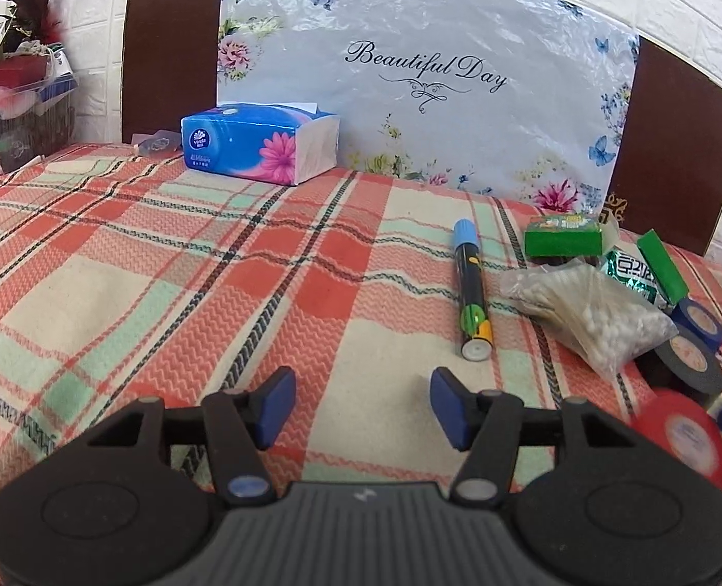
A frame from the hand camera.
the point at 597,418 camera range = 7.9 centimeters.
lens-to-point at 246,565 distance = 4.4 centimeters.
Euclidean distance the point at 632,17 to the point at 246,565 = 55.2 centimeters.
